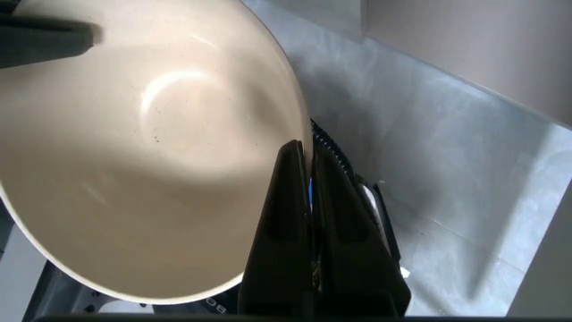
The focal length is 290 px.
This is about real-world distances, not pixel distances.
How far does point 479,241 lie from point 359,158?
0.283 metres

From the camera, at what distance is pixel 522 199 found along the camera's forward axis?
1.790 feet

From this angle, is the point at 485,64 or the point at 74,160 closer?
the point at 74,160

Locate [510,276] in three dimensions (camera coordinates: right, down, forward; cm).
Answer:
(43.8, 22.8, 56.8)

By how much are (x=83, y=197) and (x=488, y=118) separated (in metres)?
0.626

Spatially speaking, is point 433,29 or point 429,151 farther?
point 429,151

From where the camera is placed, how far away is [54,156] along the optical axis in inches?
6.78

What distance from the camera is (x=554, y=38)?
0.407 meters

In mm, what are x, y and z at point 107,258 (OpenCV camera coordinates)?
(-99, 55, 163)

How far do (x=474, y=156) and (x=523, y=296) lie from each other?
0.796 feet

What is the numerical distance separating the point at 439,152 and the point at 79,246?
59.2 cm

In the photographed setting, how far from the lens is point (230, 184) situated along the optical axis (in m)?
0.185

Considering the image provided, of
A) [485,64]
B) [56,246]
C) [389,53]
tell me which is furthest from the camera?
[389,53]

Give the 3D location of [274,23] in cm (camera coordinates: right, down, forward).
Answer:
(-2.3, -29.6, 63.9)

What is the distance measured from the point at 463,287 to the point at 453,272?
36 mm

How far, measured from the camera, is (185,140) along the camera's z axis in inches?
7.54

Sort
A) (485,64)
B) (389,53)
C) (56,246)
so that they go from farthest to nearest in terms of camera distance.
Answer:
(389,53)
(485,64)
(56,246)

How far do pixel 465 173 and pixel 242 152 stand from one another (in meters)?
0.541

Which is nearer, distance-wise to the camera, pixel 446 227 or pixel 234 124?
pixel 234 124

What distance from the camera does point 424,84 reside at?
1.856 ft

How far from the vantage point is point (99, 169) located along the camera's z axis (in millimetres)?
187

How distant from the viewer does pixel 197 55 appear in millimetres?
170

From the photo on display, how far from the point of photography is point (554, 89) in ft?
1.370
